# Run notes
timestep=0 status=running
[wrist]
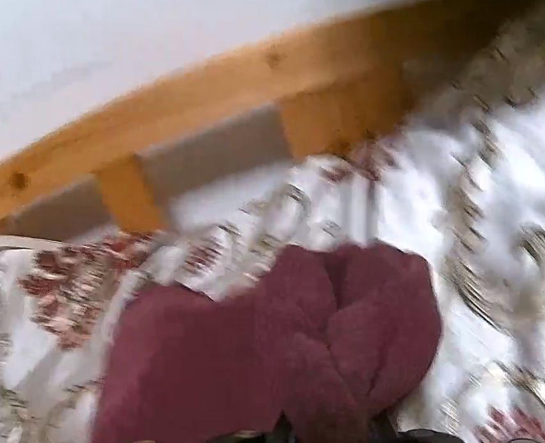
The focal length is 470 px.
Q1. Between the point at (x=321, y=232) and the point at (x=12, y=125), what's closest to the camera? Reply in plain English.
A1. The nearer one is the point at (x=321, y=232).

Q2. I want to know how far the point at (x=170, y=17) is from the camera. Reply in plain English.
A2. The camera is 17.9 inches from the point at (x=170, y=17).

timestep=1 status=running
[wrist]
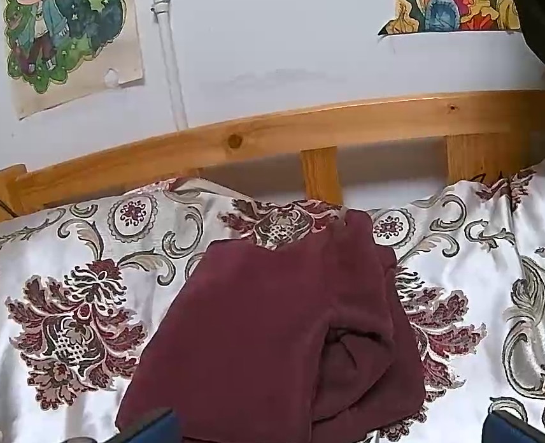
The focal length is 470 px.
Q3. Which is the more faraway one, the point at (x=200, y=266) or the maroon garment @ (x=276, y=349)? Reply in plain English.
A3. My answer is the point at (x=200, y=266).

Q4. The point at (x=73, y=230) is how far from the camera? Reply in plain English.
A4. Maybe 22.2 inches.

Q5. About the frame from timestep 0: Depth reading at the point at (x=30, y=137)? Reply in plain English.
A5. Somewhere near 19.9 inches.

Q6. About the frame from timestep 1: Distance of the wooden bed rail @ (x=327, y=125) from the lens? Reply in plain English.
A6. The camera is 23.8 inches from the wooden bed rail @ (x=327, y=125).

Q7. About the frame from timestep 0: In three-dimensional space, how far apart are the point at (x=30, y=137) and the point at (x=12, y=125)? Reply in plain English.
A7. About 1.2 inches, straight-line.

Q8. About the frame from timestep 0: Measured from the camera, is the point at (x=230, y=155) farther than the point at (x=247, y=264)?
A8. Yes

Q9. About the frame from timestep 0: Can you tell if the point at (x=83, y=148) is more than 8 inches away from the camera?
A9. Yes

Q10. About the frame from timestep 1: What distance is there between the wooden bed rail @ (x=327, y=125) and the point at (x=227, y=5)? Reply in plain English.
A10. It's about 9.6 inches.

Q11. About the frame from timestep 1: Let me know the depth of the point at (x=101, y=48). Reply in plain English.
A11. The point at (x=101, y=48) sits about 27.0 inches away.

